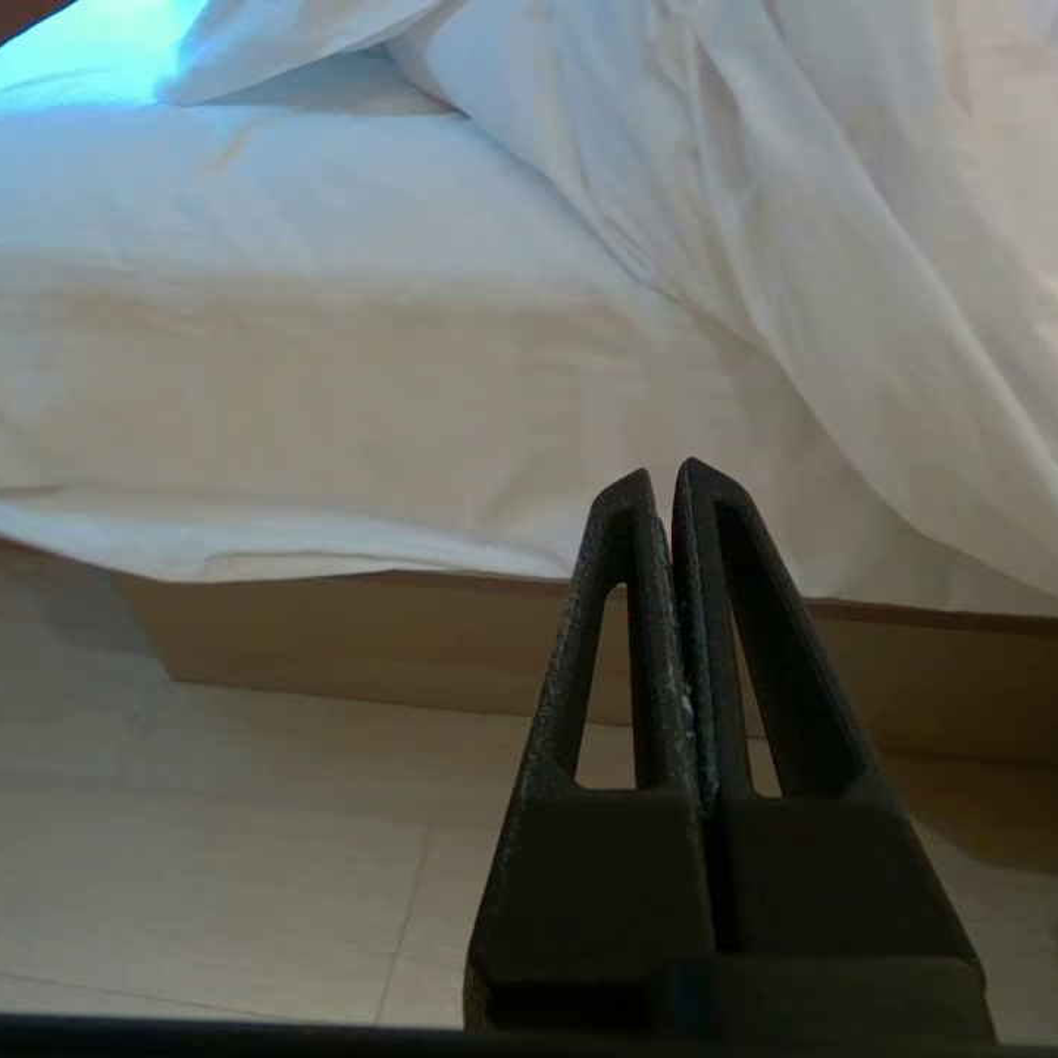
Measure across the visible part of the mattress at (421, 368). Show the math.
Real size ≈ 35.7 cm
Edges: (413, 569), (432, 102)
Apparent size = √((432 − 413)² + (569 − 102)²) = 467 px
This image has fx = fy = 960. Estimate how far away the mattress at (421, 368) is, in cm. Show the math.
Depth = focal length × real size ÷ apparent size = 960 × 35.7 ÷ 467 = 73.4 cm
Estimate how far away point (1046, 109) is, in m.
0.59
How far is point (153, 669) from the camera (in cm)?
107.4
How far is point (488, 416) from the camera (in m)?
0.67
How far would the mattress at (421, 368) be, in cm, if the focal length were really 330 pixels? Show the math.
Depth = focal length × real size ÷ apparent size = 330 × 35.7 ÷ 467 = 25.2 cm
